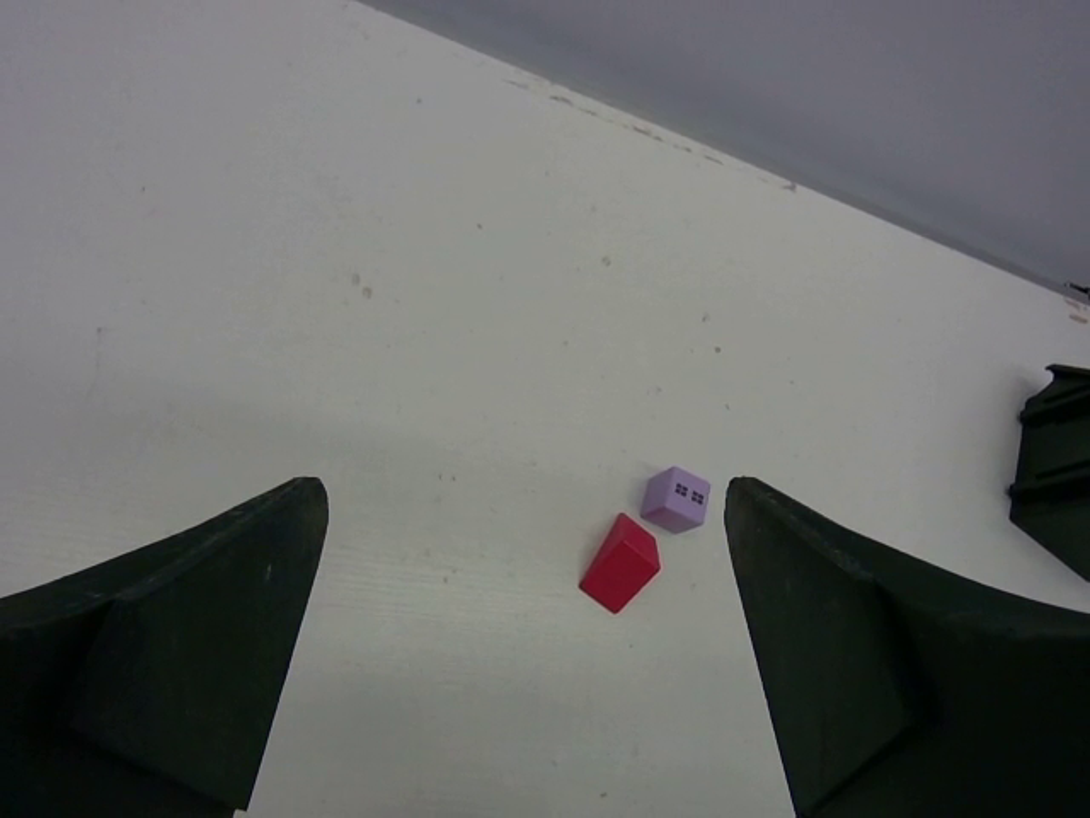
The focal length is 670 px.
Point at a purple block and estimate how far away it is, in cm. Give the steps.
Position in the image: (675, 501)
Opposite edges: (645, 492), (705, 507)
Apparent size = sqrt((705 - 645)**2 + (507 - 492)**2) = 62 px
Real size ~ 3.9 cm
Distance = focal length * real size / apparent size = 670 * 3.9 / 62 = 42.1 cm
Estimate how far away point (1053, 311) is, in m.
0.732
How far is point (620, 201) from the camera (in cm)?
53.0
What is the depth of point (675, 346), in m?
0.497
